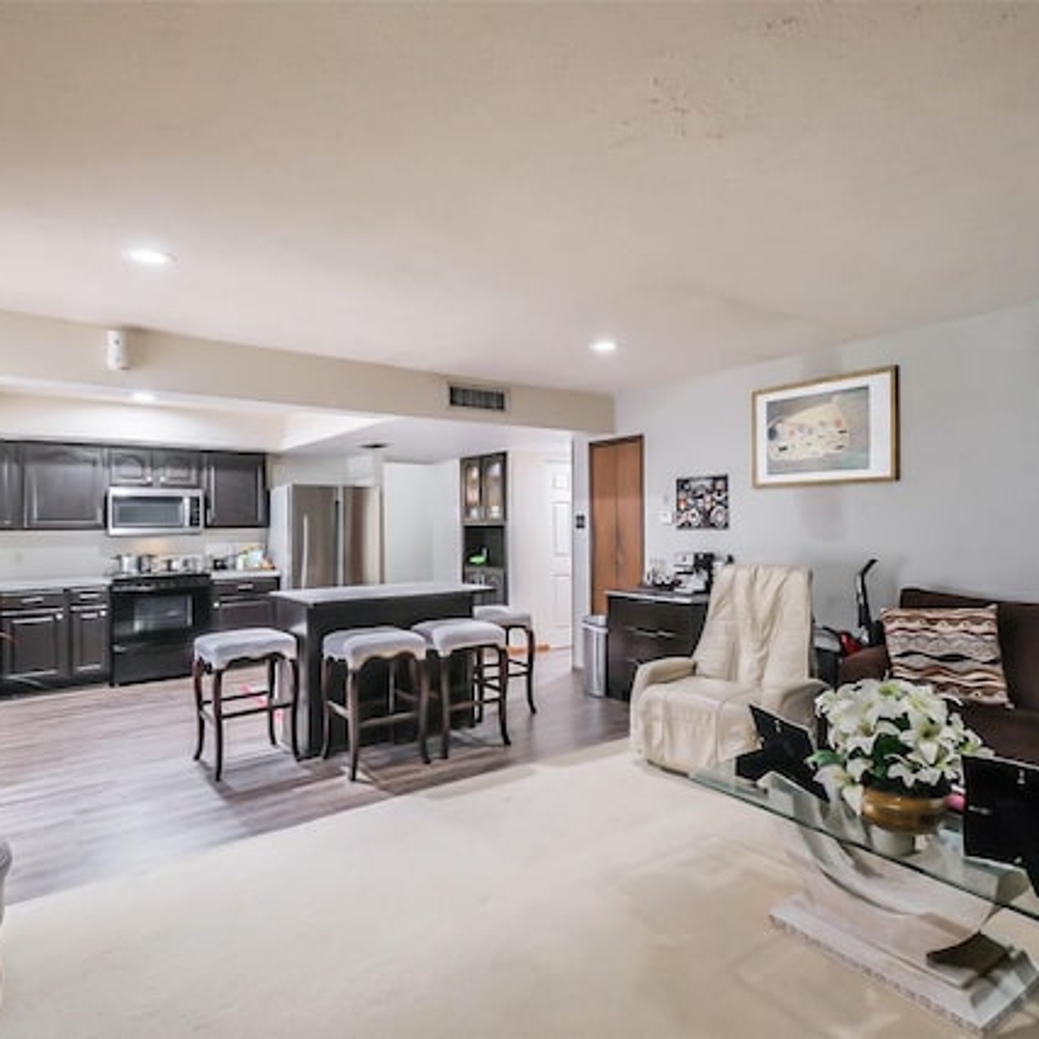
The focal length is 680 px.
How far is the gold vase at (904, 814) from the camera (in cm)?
193.8
